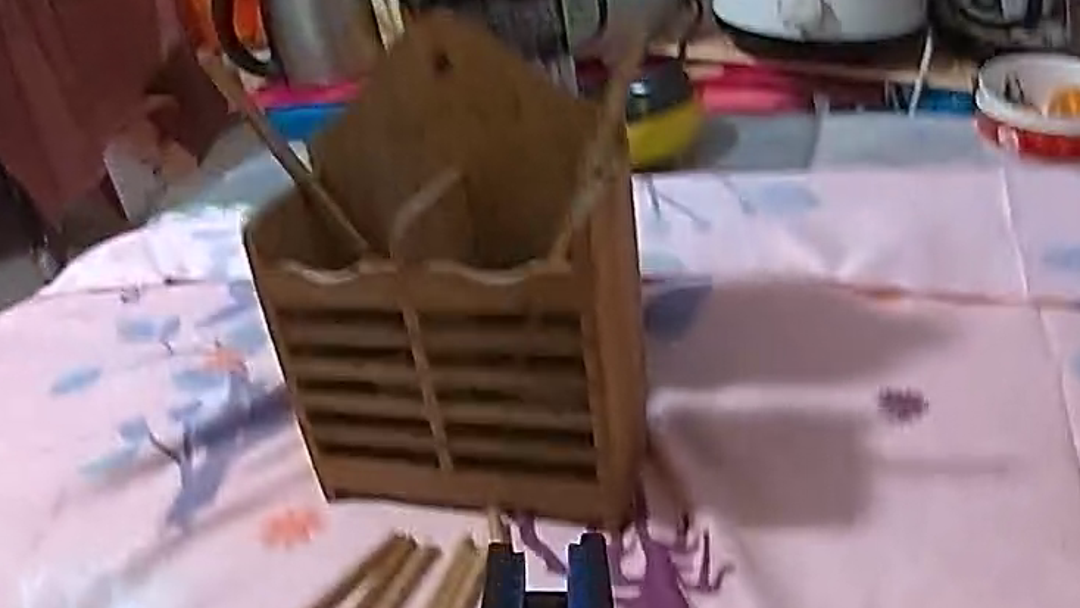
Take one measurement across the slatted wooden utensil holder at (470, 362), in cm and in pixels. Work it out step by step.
True span ≈ 20.1 cm
Edge pixels: (445, 16), (445, 505)
Apparent span = 505 - 16 = 489 px
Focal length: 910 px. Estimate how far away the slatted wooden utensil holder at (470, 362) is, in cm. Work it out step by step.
Distance from the camera = focal length · true span / apparent span = 910 · 20.1 / 489 = 37.4 cm
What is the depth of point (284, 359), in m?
0.371
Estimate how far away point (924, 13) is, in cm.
81.8
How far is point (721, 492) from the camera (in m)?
0.364
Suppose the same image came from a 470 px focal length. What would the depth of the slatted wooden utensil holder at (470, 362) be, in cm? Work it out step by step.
Distance from the camera = focal length · true span / apparent span = 470 · 20.1 / 489 = 19.3 cm
